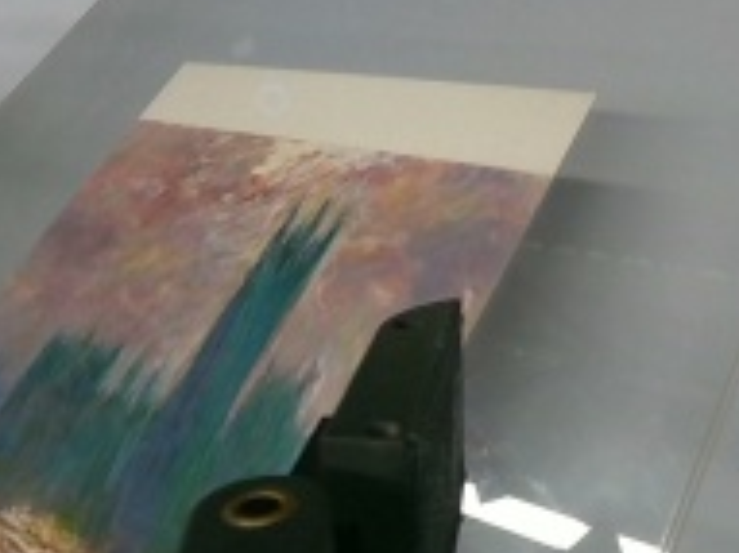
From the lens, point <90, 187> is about 23.2 cm away.
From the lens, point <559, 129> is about 16.5 cm away.
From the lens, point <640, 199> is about 17.9 cm away.
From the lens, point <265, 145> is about 20.8 cm away.
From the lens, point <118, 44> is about 32.8 cm away.
